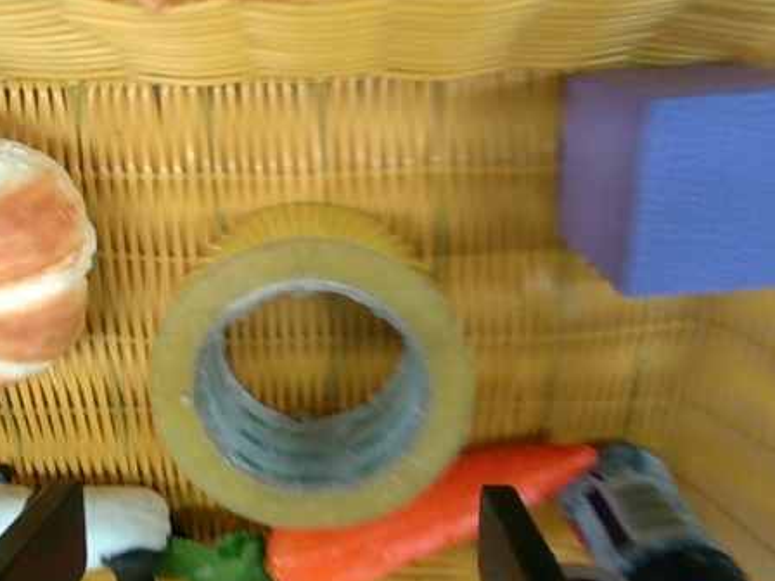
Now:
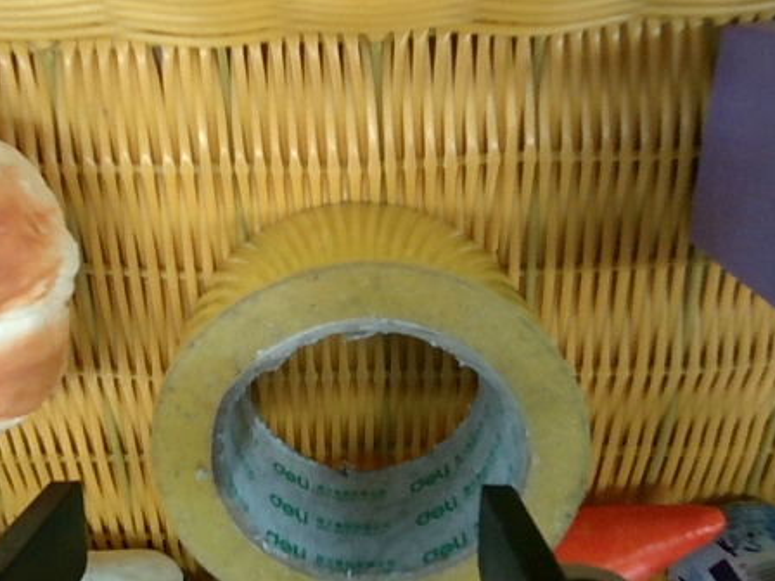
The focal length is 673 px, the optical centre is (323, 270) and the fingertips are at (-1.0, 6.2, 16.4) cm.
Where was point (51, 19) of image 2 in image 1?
[80, 65]
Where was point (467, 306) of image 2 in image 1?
[381, 272]
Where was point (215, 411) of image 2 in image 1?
[197, 350]
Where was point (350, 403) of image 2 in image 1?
[304, 364]
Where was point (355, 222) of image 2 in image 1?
[304, 215]
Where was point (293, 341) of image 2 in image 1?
[254, 296]
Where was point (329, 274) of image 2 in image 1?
[280, 247]
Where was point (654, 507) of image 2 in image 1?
[545, 447]
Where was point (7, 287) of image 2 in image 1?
[47, 256]
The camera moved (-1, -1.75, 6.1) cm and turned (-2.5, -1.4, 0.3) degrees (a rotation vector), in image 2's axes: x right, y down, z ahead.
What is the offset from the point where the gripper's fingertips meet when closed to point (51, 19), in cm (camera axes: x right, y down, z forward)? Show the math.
Match in image 1: (80, 65)
Lens distortion: small
Corrected for the turn = (80, 65) rotated by (2.5, 1.4, -0.3) degrees = (94, 36)
Disparity in x = 94 - 51 = 43 px
Pixels from centre = 94 - 323 = -229 px
Depth = (focal length · move right - pixels from centre · move ahead) / disparity = (673 · (-1) - (-229) · 6.1) / 43 = (-673 - (-1396.9)) / 43 = 723.9 / 43 = 16.8 cm
Right of the camera = (x - centre x) · depth / focal length = (51 - 323) · 16.8 / 673 = -6.8 cm
Down from the camera = (y - centre y) · depth / focal length = (19 - 270) · 16.8 / 673 = -6.3 cm
Offset = (right, down, depth) - fingertips = (-6.8, -6.3, 16.8) - (-1.0, 6.2, 16.4) = (-5.8, -12.5, 0.4) cm
Would closing now pinch that exact spot? no
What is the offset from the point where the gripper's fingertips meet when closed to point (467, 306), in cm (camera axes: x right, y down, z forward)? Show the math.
Match in image 1: (381, 272)
Lens distortion: small
Corrected for the turn = (381, 272) rotated by (2.5, 1.4, -0.3) degrees = (398, 242)
Disparity in x = 398 - 467 = -69 px
Pixels from centre = 398 - 323 = 75 px
Depth = (focal length · move right - pixels from centre · move ahead) / disparity = (673 · (-1) - 75 · 6.1) / (-69) = (-673 - 457.5) / (-69) = -1130.5 / (-69) = 16.4 cm
Right of the camera = (x - centre x) · depth / focal length = (467 - 323) · 16.4 / 673 = 3.5 cm
Down from the camera = (y - centre y) · depth / focal length = (306 - 270) · 16.4 / 673 = 0.9 cm
Offset = (right, down, depth) - fingertips = (3.5, 0.9, 16.4) - (-1.0, 6.2, 16.4) = (4.5, -5.3, 0.0) cm
Would closing now pinch that exact spot? no
